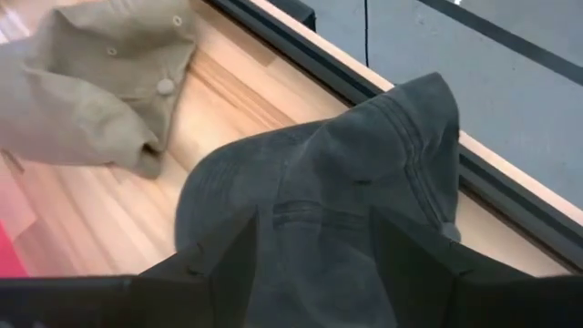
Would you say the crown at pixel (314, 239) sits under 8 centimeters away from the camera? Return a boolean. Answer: False
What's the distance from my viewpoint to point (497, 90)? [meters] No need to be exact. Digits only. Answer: 1.07
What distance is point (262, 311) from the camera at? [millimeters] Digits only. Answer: 172
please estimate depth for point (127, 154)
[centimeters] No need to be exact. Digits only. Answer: 22
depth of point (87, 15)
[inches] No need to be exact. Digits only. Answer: 10
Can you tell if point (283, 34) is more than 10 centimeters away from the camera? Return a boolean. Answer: True
